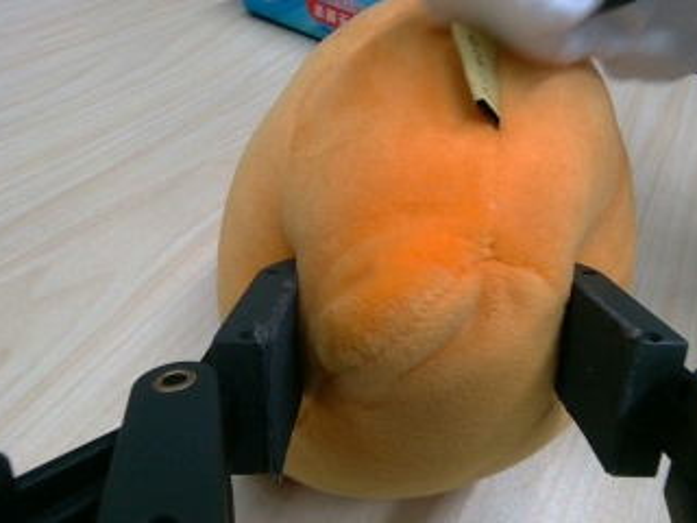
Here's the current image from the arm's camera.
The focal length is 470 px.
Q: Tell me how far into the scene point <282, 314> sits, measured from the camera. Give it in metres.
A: 0.077 m.
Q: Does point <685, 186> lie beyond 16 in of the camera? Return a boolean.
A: False
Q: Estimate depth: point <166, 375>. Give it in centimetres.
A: 6.8 cm.
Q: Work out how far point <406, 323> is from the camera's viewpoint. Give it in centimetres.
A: 7.2 cm.
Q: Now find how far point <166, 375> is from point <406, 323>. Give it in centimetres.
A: 3.5 cm.
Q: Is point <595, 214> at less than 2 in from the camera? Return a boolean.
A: False
